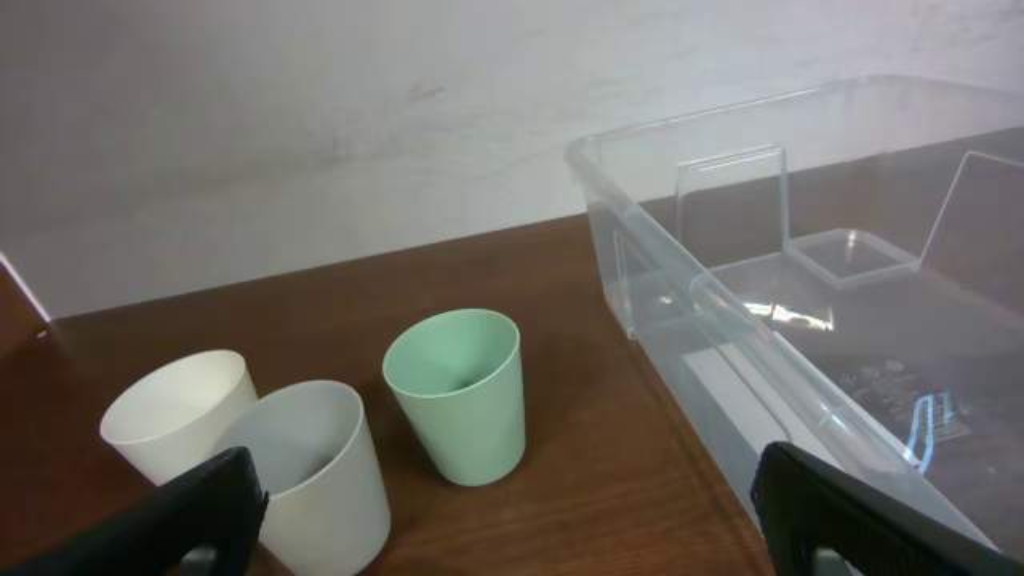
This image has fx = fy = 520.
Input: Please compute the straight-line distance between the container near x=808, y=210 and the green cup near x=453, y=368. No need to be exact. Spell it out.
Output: thirty-four centimetres
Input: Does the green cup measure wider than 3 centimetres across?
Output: yes
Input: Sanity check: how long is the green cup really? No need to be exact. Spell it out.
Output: ten centimetres
